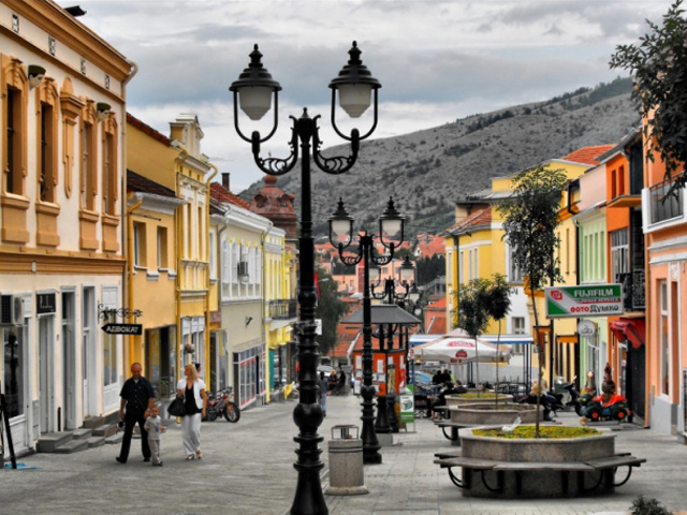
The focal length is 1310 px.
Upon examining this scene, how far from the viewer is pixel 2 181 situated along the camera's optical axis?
19.2 m

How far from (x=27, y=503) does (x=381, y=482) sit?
196 inches

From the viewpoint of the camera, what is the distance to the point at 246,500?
1550 centimetres

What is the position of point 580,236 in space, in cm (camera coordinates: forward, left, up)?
(4575, -827, 73)

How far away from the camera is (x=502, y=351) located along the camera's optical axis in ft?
128

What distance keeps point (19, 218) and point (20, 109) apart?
1672 mm

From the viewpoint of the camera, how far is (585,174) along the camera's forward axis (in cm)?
4341

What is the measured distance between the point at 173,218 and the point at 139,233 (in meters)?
2.92

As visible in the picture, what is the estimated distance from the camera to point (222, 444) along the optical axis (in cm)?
2420

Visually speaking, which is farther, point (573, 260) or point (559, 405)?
point (573, 260)

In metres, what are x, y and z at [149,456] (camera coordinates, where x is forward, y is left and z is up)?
(19.81, 2.93, -3.01)

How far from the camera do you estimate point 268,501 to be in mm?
15430

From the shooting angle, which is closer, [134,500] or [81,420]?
[134,500]

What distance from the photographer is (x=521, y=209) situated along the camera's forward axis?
40.1 metres

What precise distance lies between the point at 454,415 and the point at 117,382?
308 inches

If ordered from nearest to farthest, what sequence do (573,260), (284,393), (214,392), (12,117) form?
(12,117), (214,392), (573,260), (284,393)

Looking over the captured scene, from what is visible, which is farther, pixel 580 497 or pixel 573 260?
pixel 573 260

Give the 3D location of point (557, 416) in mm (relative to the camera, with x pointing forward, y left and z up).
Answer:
(34688, -5671, -4221)

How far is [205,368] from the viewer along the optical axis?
3775cm

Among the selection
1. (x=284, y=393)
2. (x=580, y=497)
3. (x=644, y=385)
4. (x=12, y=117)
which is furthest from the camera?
(x=284, y=393)

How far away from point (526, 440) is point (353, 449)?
214cm

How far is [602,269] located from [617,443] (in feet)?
55.1

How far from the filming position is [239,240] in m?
45.5
